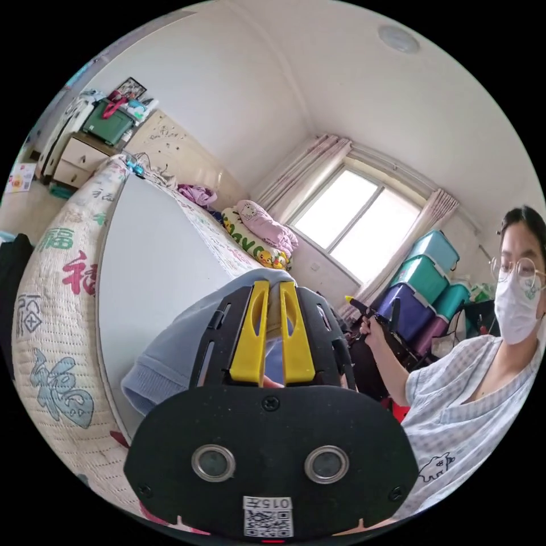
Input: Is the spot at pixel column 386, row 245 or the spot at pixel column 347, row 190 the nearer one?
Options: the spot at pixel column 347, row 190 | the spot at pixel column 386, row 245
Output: the spot at pixel column 386, row 245
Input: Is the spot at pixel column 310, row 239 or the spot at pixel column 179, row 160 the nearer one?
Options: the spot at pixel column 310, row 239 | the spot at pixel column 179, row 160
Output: the spot at pixel column 179, row 160
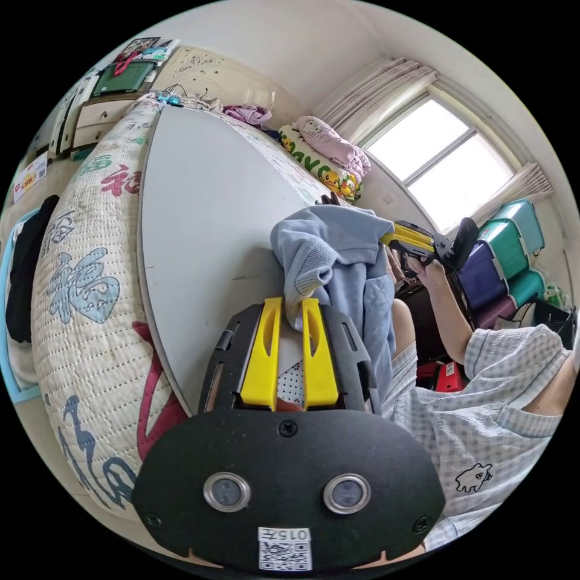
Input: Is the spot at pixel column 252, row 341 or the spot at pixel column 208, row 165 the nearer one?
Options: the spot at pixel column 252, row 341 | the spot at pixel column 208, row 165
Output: the spot at pixel column 252, row 341
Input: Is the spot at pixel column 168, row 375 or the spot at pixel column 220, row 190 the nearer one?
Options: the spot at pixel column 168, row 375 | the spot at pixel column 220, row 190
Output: the spot at pixel column 168, row 375
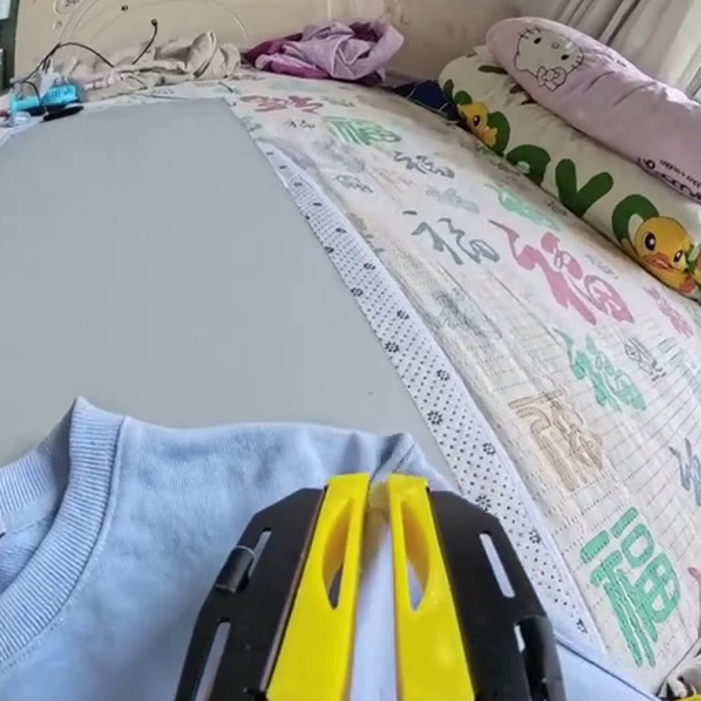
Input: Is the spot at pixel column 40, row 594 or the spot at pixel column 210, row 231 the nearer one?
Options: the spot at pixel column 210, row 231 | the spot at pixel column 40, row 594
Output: the spot at pixel column 40, row 594
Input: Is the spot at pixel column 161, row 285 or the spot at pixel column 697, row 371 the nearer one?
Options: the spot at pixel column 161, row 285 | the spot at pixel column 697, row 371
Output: the spot at pixel column 161, row 285
